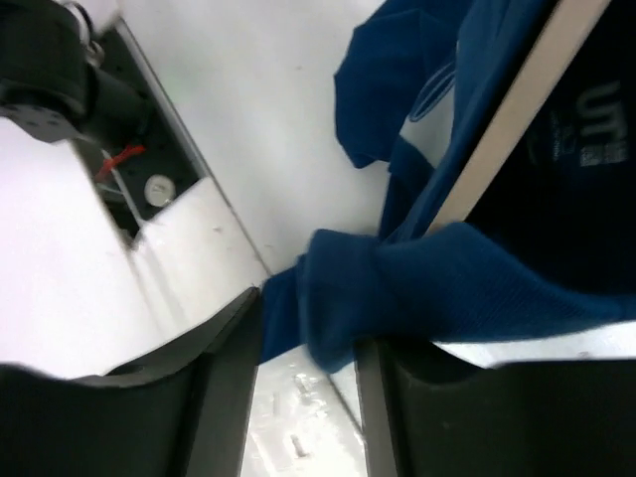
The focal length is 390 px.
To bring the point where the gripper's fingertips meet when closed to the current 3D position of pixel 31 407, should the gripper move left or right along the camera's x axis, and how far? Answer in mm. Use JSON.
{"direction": "left", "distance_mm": 21}

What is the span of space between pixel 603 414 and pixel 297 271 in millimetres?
280

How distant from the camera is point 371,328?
3.86 inches

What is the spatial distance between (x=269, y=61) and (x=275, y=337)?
0.234 metres

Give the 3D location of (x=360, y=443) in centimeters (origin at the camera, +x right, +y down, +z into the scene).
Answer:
(3.1, 15.5, 29.9)

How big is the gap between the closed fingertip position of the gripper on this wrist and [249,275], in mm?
196

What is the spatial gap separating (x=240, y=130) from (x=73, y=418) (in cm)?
32.9

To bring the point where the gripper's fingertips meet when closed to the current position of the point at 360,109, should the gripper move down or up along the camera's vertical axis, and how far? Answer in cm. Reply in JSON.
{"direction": "up", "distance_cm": 11.5}

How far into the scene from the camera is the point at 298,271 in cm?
30.7

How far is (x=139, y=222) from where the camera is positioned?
0.372 metres

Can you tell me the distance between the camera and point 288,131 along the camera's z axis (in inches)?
13.05

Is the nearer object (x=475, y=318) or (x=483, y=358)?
(x=475, y=318)

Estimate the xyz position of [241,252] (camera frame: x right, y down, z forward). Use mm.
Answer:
(-67, 10, 340)

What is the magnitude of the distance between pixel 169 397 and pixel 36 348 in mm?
466

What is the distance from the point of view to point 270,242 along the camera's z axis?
1.090ft

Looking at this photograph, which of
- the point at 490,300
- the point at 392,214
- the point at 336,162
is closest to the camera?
the point at 490,300

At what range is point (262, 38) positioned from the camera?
342 millimetres

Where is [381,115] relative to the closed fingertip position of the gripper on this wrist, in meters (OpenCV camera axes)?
(0.049, -0.109, 0.132)

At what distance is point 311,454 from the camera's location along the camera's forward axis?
311mm

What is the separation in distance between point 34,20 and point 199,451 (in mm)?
306

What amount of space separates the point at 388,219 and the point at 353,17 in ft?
0.575

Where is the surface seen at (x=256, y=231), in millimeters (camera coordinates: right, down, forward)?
(-54, -9, 337)

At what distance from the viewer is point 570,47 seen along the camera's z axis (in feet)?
0.237

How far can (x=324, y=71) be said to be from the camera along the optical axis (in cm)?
32.4

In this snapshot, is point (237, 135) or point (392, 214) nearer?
point (392, 214)

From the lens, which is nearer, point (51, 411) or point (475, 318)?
point (51, 411)

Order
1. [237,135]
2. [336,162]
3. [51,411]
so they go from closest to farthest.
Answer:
1. [51,411]
2. [336,162]
3. [237,135]
